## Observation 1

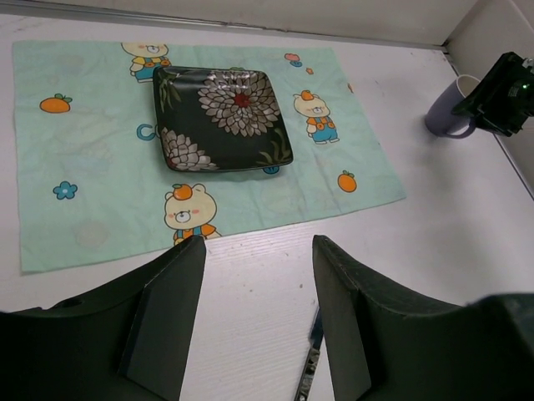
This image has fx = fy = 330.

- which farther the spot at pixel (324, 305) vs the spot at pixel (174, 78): spot at pixel (174, 78)
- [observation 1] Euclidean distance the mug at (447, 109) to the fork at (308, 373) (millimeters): 526
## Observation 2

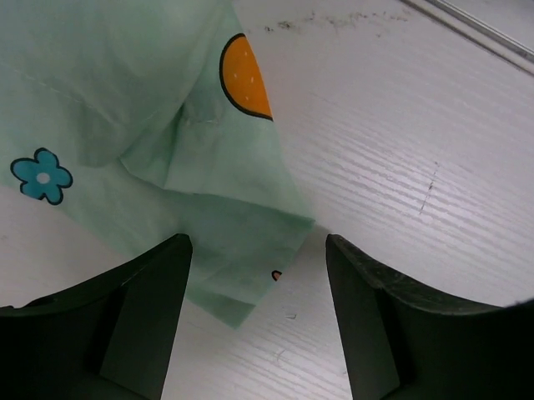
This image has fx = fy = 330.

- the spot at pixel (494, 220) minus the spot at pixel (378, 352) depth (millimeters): 69
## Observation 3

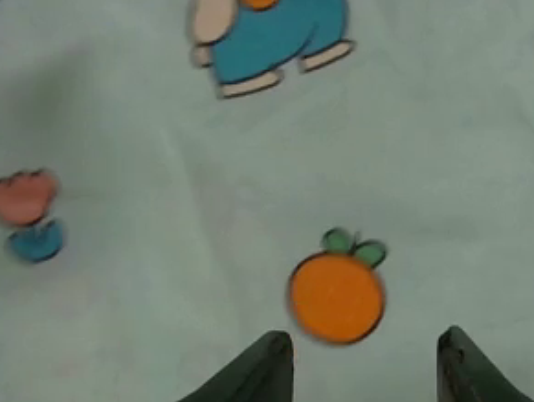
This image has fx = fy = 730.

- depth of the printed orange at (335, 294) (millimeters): 253
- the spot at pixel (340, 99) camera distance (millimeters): 254
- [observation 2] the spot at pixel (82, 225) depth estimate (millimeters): 151
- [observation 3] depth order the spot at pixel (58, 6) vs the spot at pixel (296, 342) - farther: spot at pixel (58, 6)
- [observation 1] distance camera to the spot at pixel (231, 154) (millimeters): 488
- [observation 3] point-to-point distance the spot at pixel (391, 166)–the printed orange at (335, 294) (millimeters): 49
